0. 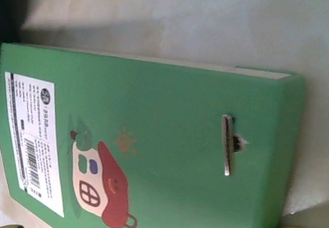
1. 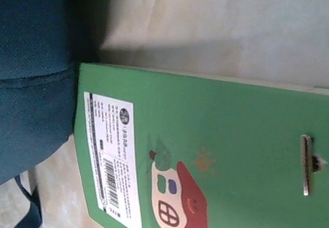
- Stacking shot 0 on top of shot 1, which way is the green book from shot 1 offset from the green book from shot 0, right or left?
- Right
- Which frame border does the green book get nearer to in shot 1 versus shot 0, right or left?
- Right
